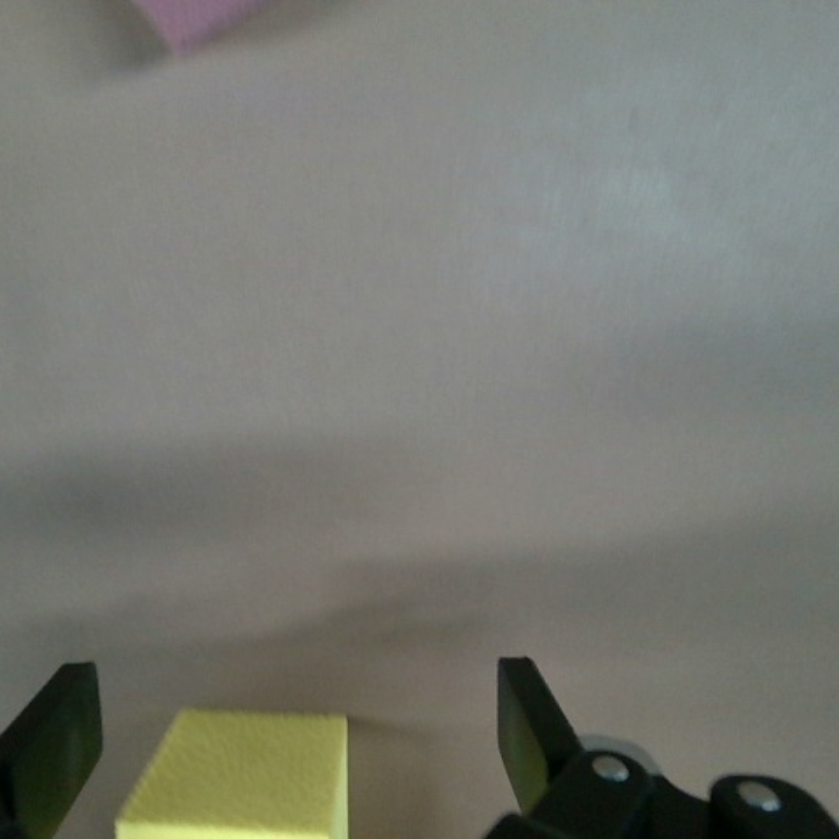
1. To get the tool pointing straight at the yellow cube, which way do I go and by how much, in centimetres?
left 2.1 cm, down 4.9 cm
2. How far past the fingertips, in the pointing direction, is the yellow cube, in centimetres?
3.0 cm
